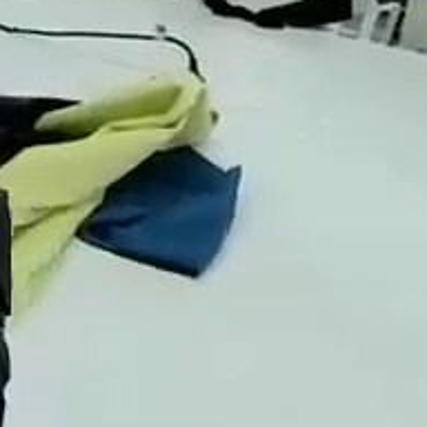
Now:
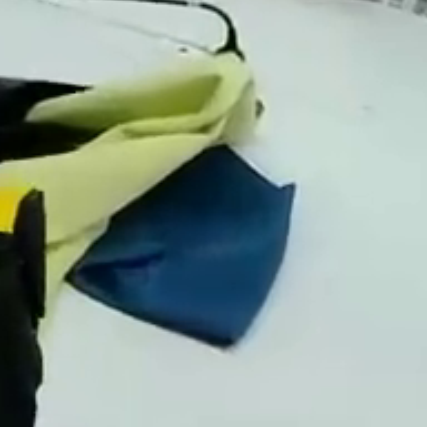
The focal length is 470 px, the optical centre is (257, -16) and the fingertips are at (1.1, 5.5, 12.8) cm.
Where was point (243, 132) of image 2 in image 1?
[201, 133]
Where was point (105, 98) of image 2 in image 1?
[96, 107]
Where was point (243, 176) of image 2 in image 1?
[201, 166]
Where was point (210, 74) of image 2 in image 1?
[173, 85]
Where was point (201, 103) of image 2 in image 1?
[167, 106]
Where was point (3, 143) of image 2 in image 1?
[16, 145]
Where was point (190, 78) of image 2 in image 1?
[157, 89]
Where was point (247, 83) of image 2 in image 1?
[203, 91]
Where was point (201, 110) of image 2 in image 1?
[167, 111]
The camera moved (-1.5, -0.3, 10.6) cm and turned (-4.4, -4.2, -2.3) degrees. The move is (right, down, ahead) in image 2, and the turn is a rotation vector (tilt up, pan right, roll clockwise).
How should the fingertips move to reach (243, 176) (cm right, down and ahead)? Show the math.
Match in image 1: (201, 166)
Lens distortion: large, but it has little effect on this depth
Without the rotation = (201, 166) rotated by (4.4, 4.2, 2.3) degrees = (230, 123)
Disparity in y = 123 - 176 = -53 px
Pixels from centre = 123 - (-16) = 139 px
Depth = (focal length * move down - pixels from centre * move ahead) / disparity = (470 * (-0.3) - 139 * 10.6) / (-53) = (-141 - 1473.4) / (-53) = -1614.4 / (-53) = 30.5 cm
Right of the camera: about -0.9 cm
Down from the camera: about 13.2 cm
Offset = (right, down, depth) - fingertips = (-0.9, 13.2, 30.5) - (1.1, 5.5, 12.8) = (-2.0, 7.7, 17.7) cm
Would the fingertips close on that exact spot? no
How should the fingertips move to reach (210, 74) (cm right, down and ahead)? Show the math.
Match in image 1: (173, 85)
Lens distortion: too large to triangulate
Estimated depth: about 28.4 cm
Right of the camera = (x - centre x) * depth / focal length = (210 - 257) * 28.4 / 470 = -2.8 cm
Down from the camera = (y - centre y) * depth / focal length = (74 - (-16)) * 28.4 / 470 = 5.4 cm
Offset = (right, down, depth) - fingertips = (-2.8, 5.4, 28.4) - (1.1, 5.5, 12.8) = (-3.9, -0.1, 15.6) cm
Would the fingertips close on that exact spot? no
